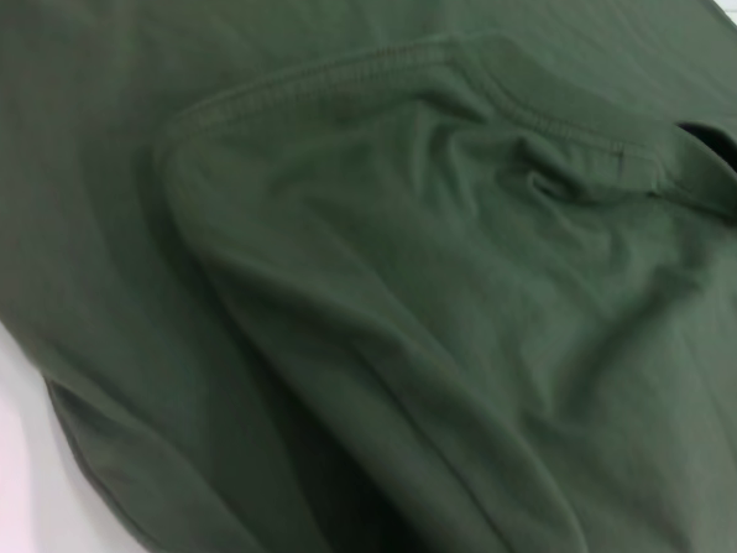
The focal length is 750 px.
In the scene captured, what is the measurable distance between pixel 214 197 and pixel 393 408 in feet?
0.31

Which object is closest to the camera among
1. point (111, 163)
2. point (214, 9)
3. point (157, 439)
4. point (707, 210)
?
point (157, 439)

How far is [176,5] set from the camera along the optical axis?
12.25 inches

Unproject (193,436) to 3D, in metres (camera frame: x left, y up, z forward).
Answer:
(0.050, -0.045, 0.214)

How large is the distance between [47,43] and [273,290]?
0.12 m

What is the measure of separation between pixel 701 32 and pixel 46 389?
0.46 meters

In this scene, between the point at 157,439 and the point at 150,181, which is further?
the point at 150,181

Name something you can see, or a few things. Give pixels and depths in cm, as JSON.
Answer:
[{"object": "shirt", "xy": [351, 291], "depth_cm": 25.5}]

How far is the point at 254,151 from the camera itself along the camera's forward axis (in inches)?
11.11

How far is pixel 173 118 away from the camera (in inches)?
10.84

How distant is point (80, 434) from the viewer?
20.2 centimetres

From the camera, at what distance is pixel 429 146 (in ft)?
1.06

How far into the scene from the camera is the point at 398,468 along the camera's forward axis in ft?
0.74

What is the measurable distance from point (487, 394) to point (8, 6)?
221 mm

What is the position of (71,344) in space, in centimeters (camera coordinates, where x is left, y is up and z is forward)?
(8.4, -1.9, 21.5)

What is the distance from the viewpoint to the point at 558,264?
315 mm

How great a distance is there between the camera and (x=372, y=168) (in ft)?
0.99
